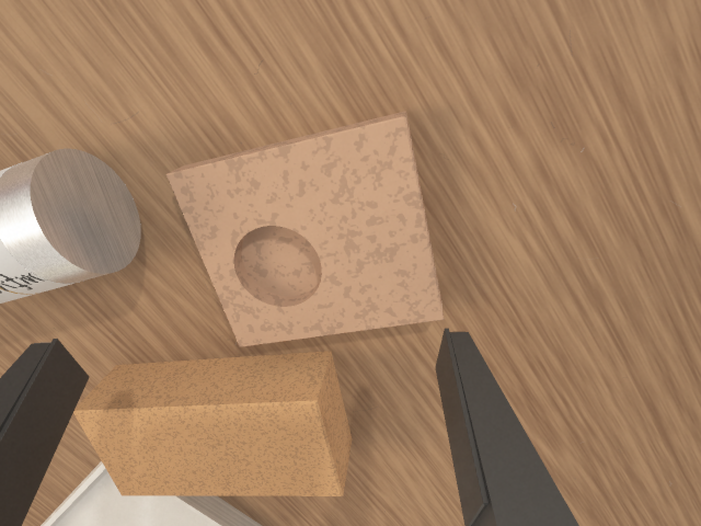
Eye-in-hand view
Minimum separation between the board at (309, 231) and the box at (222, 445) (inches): 0.5 in
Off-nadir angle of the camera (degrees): 27°
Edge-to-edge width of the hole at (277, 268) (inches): 1.3 in
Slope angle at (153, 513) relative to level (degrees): 0°
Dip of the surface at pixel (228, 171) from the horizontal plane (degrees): 0°
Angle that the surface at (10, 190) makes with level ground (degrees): 44°
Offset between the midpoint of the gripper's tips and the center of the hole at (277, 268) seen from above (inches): 0.4 in
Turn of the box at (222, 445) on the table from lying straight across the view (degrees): 10°
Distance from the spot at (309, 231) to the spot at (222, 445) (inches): 3.7 in
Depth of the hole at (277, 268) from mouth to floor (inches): 0.3 in
